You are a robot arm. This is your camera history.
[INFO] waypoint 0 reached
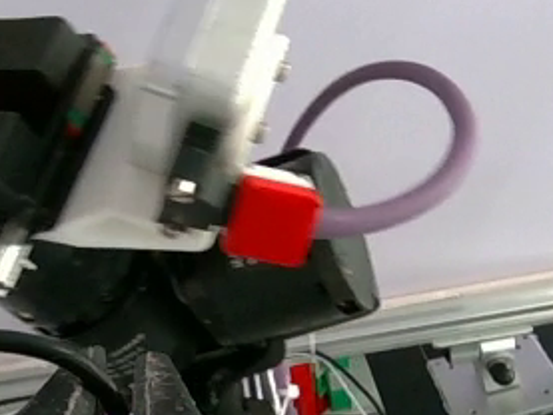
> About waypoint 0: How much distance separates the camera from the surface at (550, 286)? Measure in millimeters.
827 mm
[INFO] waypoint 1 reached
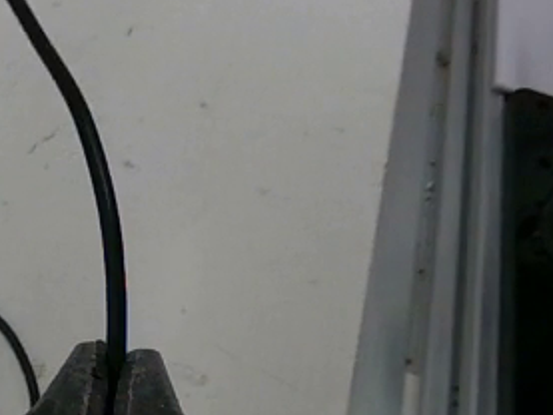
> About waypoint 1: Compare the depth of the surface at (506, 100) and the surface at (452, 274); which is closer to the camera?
The surface at (452, 274)
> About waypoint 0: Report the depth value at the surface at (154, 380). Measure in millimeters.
120 mm
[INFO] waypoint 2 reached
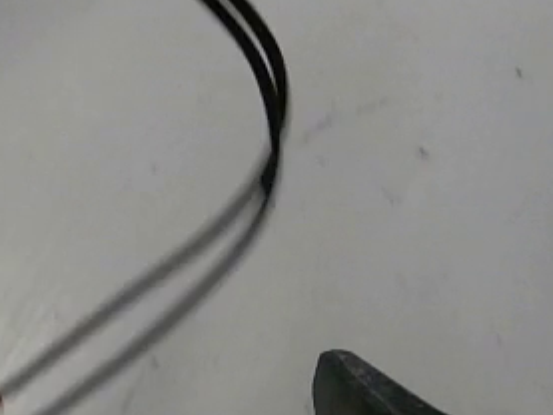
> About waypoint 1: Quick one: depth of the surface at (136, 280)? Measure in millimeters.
285 mm
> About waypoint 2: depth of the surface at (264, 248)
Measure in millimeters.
251 mm
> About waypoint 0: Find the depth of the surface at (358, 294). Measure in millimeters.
260 mm
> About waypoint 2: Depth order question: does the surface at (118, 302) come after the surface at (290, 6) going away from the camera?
No
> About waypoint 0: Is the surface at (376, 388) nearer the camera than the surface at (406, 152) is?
No
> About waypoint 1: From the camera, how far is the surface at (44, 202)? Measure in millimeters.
295 mm
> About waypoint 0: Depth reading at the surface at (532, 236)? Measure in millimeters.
811 mm
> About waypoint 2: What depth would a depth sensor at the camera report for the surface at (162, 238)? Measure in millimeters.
253 mm
